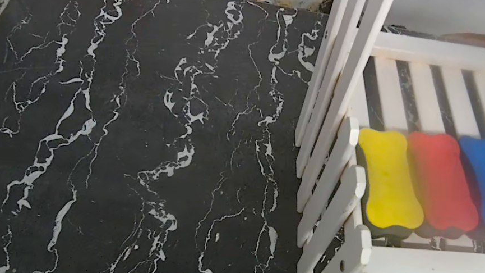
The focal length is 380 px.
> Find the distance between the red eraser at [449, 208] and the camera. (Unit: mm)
241 mm
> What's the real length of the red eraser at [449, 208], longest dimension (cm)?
6.8 cm
